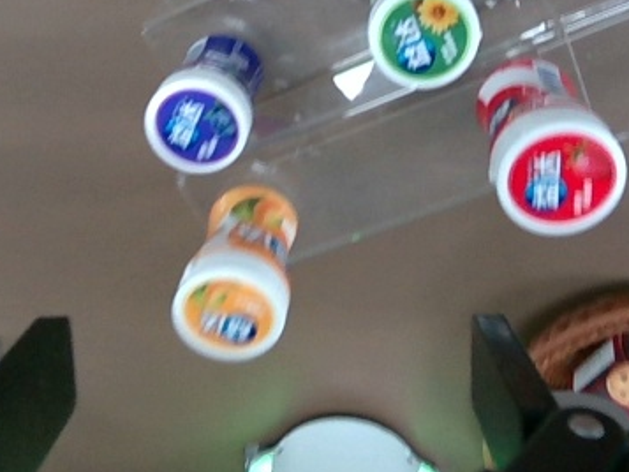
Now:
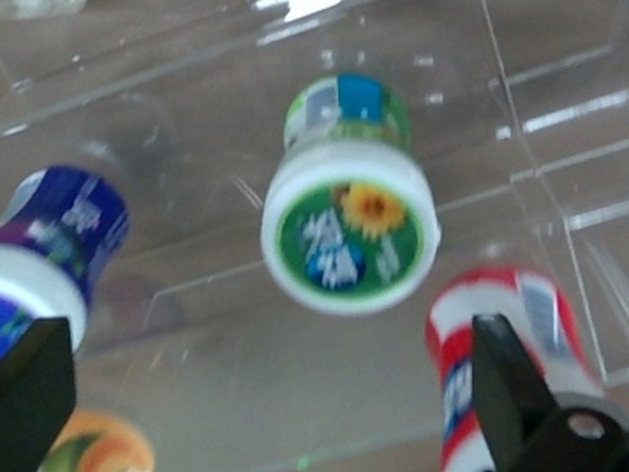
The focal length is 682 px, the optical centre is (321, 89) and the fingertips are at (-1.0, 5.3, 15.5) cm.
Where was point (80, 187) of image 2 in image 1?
[233, 45]
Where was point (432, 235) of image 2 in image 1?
[476, 31]
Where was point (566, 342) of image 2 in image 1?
[565, 91]
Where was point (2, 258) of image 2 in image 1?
[202, 69]
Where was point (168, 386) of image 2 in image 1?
[302, 173]
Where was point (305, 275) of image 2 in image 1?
[397, 62]
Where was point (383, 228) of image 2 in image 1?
[445, 25]
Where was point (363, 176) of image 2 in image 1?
out of view
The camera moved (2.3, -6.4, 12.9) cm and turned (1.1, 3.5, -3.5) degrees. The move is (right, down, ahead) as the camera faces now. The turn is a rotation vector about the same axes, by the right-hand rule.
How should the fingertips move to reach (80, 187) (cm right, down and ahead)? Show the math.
In image 1: (233, 45)
Lens distortion: small
With the camera's turn undone = (233, 45) rotated by (-1.1, -3.5, 3.5) degrees = (193, 51)
Shift in y = 51 - 187 = -136 px
Pixels from centre = 51 - 89 = -38 px
Depth = (focal length * move down - pixels from centre * move ahead) / shift = (682 * (-6.4) - (-38) * 12.9) / (-136) = (-4364.8 - (-490.2)) / (-136) = -3874.6 / (-136) = 28.5 cm
Right of the camera = (x - centre x) * depth / focal length = (80 - 321) * 28.5 / 682 = -10.1 cm
Down from the camera = (y - centre y) * depth / focal length = (187 - 89) * 28.5 / 682 = 4.1 cm
Offset = (right, down, depth) - fingertips = (-10.1, 4.1, 28.5) - (-1.0, 5.3, 15.5) = (-9.1, -1.2, 13.0) cm
Between the fingers? no
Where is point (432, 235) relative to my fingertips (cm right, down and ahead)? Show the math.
In image 1: (476, 31)
Lens distortion: small
With the camera's turn undone = (476, 31) rotated by (-1.1, -3.5, 3.5) degrees = (435, 53)
Shift in y = 53 - 235 = -182 px
Pixels from centre = 53 - 89 = -36 px
Depth = (focal length * move down - pixels from centre * move ahead) / shift = (682 * (-6.4) - (-36) * 12.9) / (-182) = (-4364.8 - (-464.4)) / (-182) = -3900.4 / (-182) = 21.4 cm
Right of the camera = (x - centre x) * depth / focal length = (432 - 321) * 21.4 / 682 = 3.5 cm
Down from the camera = (y - centre y) * depth / focal length = (235 - 89) * 21.4 / 682 = 4.6 cm
Offset = (right, down, depth) - fingertips = (3.5, 4.6, 21.4) - (-1.0, 5.3, 15.5) = (4.5, -0.7, 5.9) cm
Between the fingers? no
